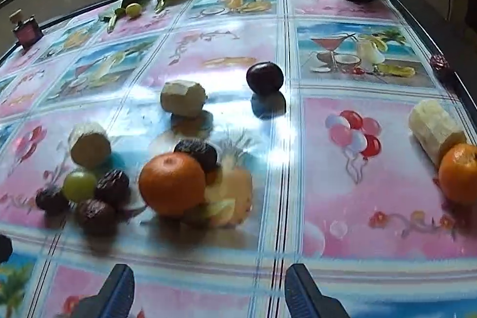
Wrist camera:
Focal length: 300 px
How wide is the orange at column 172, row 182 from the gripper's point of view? 3.6 centimeters
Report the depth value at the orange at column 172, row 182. 15.6 centimeters
